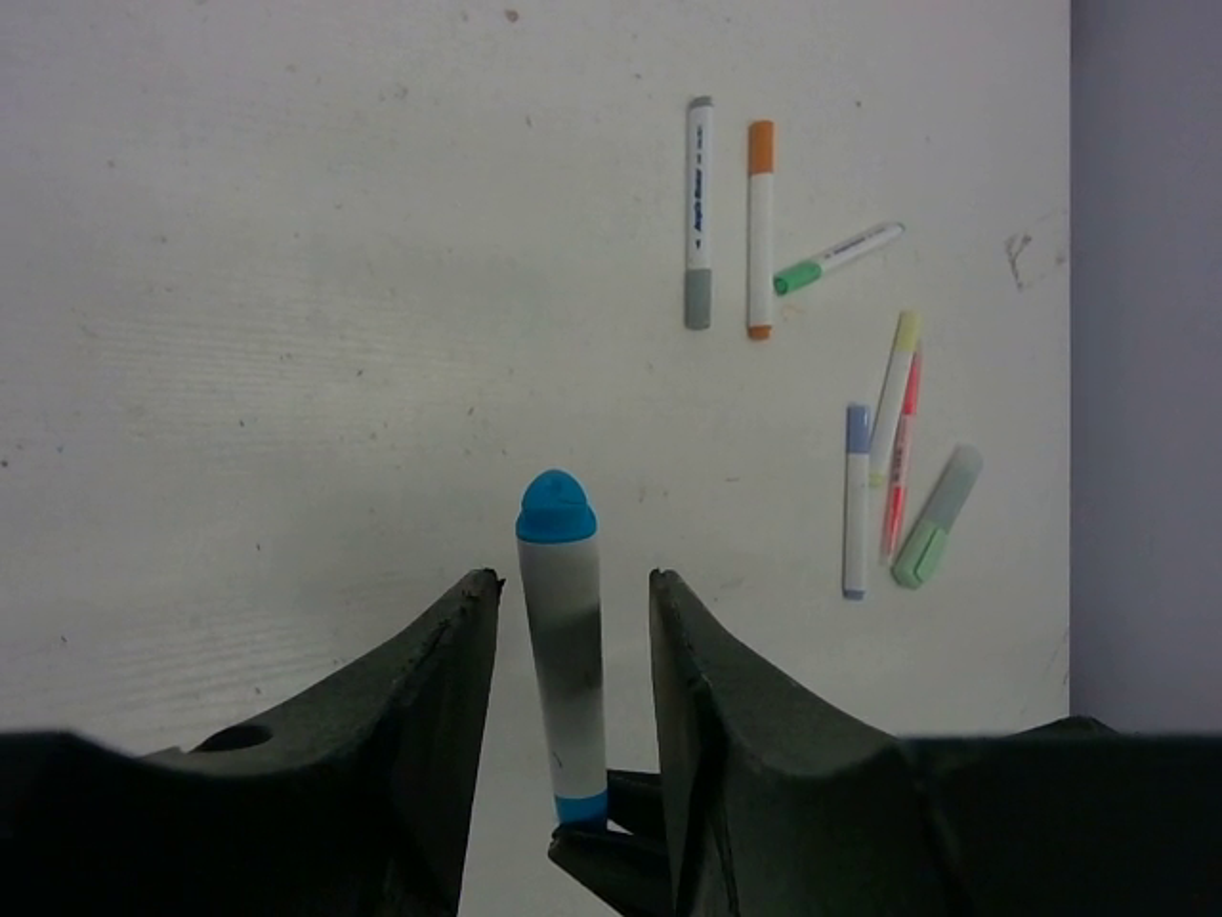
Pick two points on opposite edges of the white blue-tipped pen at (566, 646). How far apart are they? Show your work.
True size ~ 1.2 cm
Endpoints: (534, 648), (600, 645)
Apparent size = sqrt((600 - 534)**2 + (648 - 645)**2) = 66 px
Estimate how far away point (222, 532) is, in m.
0.274
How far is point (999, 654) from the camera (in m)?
0.577
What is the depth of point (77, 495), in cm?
24.9
